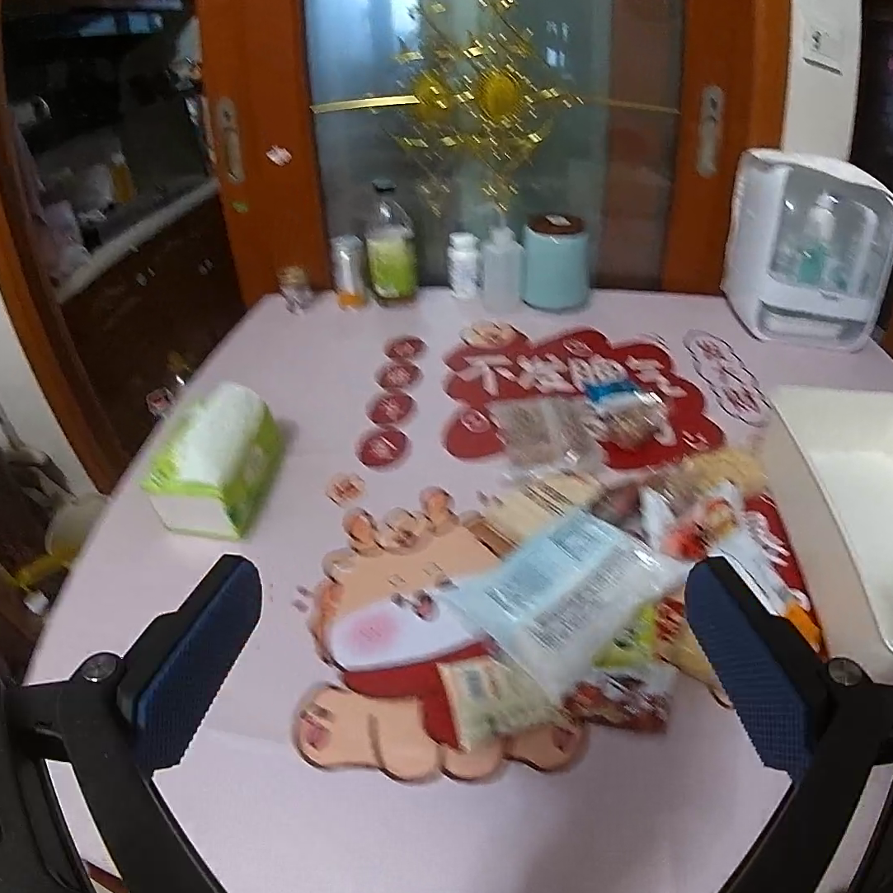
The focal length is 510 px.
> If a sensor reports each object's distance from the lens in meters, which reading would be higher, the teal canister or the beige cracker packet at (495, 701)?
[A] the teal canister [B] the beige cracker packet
[A]
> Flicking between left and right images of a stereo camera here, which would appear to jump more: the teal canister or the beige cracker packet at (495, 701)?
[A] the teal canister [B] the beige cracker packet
[B]
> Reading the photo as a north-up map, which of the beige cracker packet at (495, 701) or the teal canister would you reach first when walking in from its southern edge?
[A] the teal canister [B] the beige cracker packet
[B]
